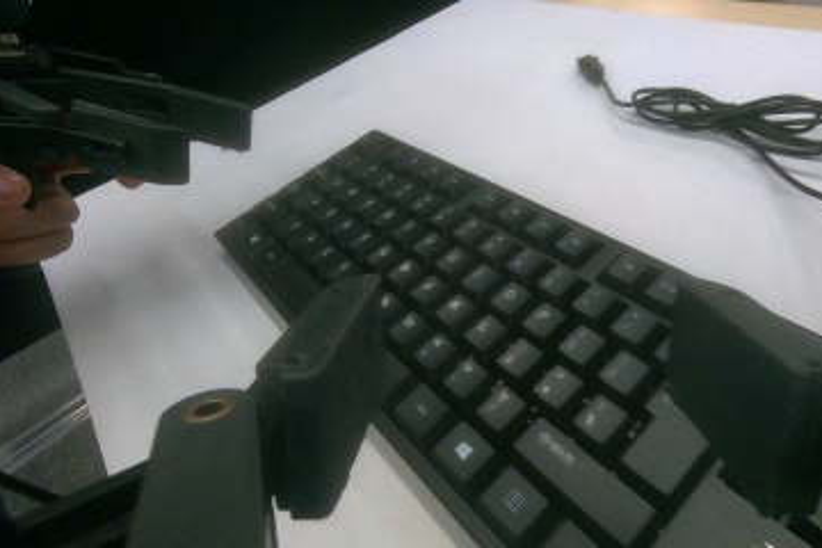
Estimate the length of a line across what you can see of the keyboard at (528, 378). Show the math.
True size: about 12.7 cm
Opposite edges: (416, 474), (665, 262)
Apparent size = sqrt((665 - 416)^2 + (474 - 262)^2) = 327 px
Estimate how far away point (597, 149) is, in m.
0.308
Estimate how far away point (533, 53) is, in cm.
42.9
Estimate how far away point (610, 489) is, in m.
0.148
